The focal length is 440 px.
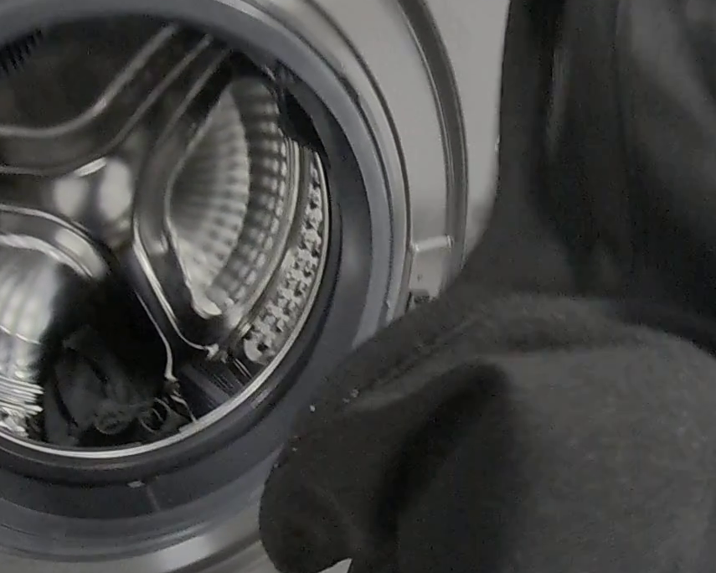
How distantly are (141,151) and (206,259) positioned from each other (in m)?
0.16

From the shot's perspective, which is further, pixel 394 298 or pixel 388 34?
pixel 394 298

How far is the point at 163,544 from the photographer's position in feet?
0.92

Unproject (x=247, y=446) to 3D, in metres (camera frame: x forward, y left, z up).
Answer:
(0.339, 0.090, -0.124)

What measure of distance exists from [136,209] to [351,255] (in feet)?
0.93

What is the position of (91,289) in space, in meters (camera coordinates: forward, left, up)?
(0.473, 0.302, -0.004)

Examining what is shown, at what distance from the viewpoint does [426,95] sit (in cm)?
28.0

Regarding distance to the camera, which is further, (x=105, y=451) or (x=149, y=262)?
(x=149, y=262)

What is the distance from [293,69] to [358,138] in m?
0.06

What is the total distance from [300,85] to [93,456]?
29.8 cm

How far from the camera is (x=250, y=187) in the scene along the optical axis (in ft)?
1.90

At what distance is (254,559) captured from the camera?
33.6 centimetres

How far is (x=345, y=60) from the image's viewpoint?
24.0 cm

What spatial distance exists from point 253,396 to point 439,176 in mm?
236

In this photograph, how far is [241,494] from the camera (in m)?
0.31

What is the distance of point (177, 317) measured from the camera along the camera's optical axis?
544mm

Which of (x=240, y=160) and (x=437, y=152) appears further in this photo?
(x=240, y=160)

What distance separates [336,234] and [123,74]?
0.29 meters

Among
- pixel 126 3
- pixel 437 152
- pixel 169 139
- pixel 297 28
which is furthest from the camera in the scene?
pixel 169 139

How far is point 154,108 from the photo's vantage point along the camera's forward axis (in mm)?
439

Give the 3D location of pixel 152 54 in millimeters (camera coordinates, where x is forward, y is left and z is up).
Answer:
(422, 226, 238)

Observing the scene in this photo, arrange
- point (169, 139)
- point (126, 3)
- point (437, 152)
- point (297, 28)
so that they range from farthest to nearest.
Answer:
1. point (169, 139)
2. point (437, 152)
3. point (297, 28)
4. point (126, 3)

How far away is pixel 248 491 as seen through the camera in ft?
1.02
